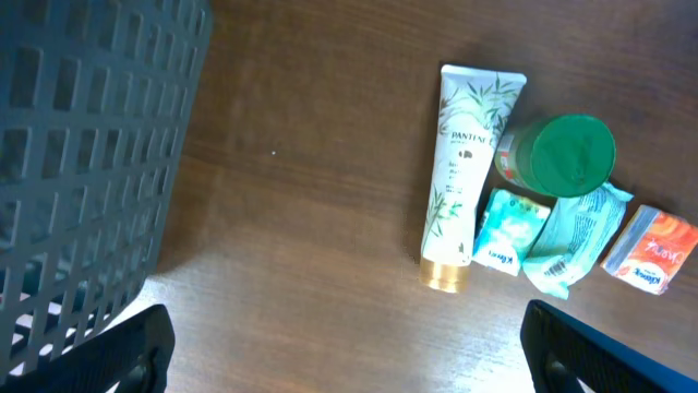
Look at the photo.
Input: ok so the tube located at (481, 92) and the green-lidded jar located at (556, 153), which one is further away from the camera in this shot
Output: The tube.
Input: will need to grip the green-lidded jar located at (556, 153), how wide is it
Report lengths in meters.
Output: 0.06 m.
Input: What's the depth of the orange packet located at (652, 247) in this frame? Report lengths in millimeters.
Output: 335 mm.
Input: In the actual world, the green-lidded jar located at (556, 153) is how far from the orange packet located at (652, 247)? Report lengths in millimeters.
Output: 164 mm.
